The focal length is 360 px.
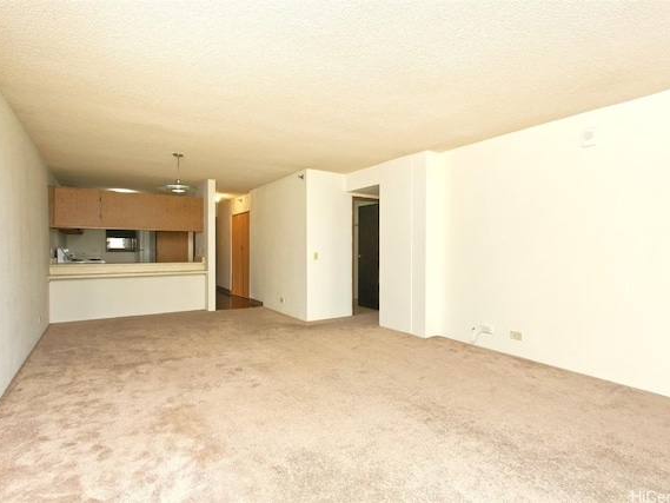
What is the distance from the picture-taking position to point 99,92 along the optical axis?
2916 millimetres

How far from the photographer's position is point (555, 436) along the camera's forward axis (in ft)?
7.08

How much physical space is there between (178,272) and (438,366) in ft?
16.9

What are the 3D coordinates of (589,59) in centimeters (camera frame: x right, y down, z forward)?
(166, -125, 226)

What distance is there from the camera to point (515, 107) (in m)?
3.08

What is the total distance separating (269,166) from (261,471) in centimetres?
447

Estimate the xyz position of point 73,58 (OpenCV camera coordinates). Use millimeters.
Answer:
(-1684, -1249, 2402)

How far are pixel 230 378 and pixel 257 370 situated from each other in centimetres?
29

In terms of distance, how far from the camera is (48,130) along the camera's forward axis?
154 inches

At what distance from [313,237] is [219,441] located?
3900mm

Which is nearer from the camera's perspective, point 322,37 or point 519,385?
point 322,37

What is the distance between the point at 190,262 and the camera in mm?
7475

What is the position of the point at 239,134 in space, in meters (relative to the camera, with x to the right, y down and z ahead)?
(-1.03, -1.27, 3.98)

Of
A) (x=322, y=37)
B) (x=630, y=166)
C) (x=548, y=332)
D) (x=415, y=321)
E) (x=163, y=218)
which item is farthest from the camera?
(x=163, y=218)

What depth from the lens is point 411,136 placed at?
392cm

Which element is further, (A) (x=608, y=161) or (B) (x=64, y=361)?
(B) (x=64, y=361)

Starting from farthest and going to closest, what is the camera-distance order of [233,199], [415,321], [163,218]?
[233,199] > [163,218] > [415,321]

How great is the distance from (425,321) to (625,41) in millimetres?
3338

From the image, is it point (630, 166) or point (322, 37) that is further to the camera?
point (630, 166)

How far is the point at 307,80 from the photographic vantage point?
2.64 meters

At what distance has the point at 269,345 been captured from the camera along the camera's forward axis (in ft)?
14.2

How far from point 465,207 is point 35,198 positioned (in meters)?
5.29

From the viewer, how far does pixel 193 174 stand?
6290 mm
